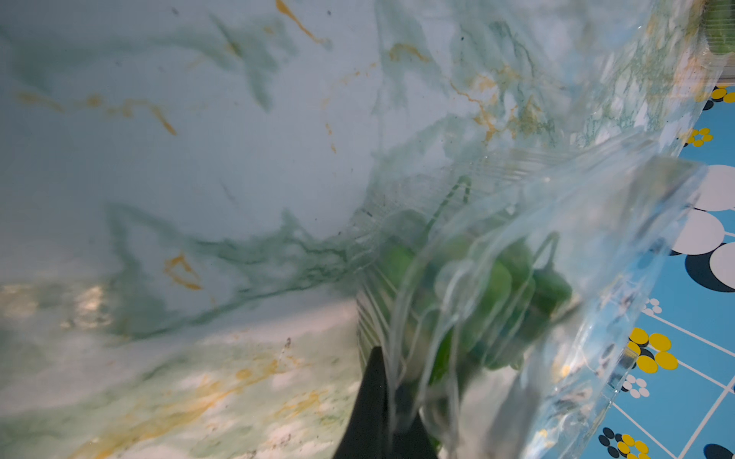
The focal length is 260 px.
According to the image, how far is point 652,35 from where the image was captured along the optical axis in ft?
0.70

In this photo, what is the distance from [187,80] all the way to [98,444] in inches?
4.00

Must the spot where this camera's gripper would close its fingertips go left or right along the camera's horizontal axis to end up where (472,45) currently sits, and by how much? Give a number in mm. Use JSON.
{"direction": "right", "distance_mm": 39}

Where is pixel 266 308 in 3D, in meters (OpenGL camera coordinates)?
(-0.040, -0.031, -0.092)

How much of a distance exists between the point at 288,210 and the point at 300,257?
0.71 inches

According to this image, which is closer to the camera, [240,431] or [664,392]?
[240,431]

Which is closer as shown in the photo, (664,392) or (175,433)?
(175,433)

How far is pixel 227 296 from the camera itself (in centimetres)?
8.3

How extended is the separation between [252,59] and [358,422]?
0.09m

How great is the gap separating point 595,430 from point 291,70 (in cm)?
79.2

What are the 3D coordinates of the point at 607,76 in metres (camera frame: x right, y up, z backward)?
(0.169, 0.097, -0.189)

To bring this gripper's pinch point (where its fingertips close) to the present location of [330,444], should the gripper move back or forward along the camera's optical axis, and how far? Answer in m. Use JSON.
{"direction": "forward", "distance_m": 0.046}

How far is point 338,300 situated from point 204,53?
0.293ft

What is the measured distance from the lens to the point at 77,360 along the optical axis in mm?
67

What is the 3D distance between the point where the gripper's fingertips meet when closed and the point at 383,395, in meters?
0.03

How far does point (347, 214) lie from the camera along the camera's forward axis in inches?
3.90

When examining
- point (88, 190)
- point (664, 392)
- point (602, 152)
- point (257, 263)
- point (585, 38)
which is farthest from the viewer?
point (664, 392)

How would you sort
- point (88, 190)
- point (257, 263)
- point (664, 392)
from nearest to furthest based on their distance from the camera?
point (88, 190) < point (257, 263) < point (664, 392)

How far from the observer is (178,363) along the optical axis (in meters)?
0.08

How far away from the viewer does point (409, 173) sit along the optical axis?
4.33 inches

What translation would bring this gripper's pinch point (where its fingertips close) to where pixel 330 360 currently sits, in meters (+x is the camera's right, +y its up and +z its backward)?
(-0.022, -0.013, -0.025)

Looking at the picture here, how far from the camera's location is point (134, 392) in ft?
0.25

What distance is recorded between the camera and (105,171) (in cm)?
5.9

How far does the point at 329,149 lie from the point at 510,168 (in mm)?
110

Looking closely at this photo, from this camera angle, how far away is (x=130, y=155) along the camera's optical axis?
60 mm

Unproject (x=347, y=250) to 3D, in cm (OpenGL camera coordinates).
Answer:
(-1.2, -1.3, -10.5)

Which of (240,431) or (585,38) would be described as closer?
(240,431)
